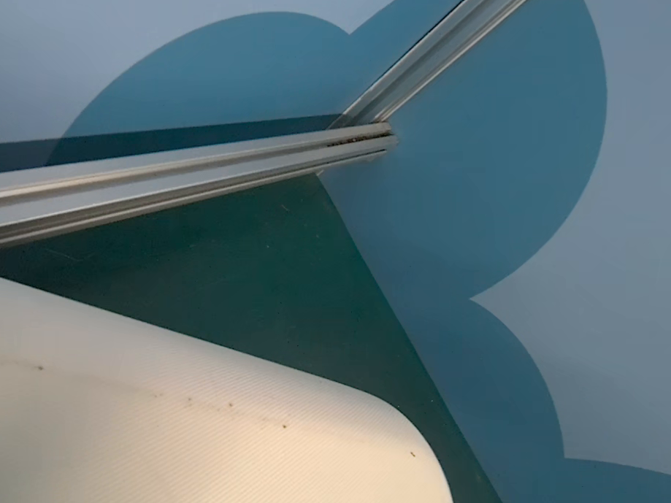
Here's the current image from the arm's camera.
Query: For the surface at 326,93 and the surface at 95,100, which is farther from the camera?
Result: The surface at 326,93 lies farther out.
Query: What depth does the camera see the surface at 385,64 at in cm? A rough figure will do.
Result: The depth is 61 centimetres.
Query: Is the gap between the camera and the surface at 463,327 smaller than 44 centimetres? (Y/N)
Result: N
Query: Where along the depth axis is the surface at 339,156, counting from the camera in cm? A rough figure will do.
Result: 59 centimetres from the camera.
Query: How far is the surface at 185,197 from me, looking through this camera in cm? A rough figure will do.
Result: About 40 centimetres from the camera.
